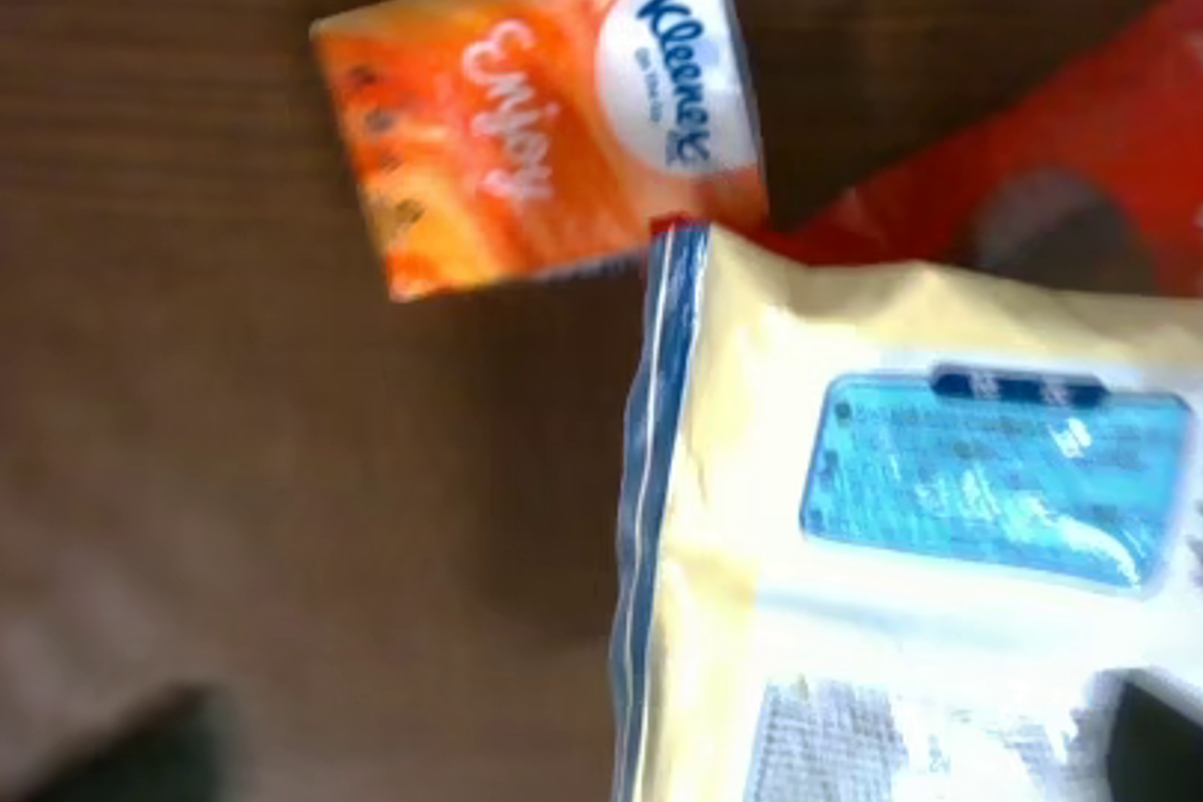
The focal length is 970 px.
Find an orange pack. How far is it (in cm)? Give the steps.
Position in the image: (536, 84)
Endpoints: (350, 165), (743, 71)
Apparent size = √((743 - 350)² + (165 - 71)²) = 404 px
Actual size ≈ 7.5 cm
Depth = focal length · actual size / apparent size = 970 · 7.5 / 404 = 18.0 cm
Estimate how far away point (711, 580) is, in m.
0.166
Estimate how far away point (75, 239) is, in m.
0.209
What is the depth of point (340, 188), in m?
0.206
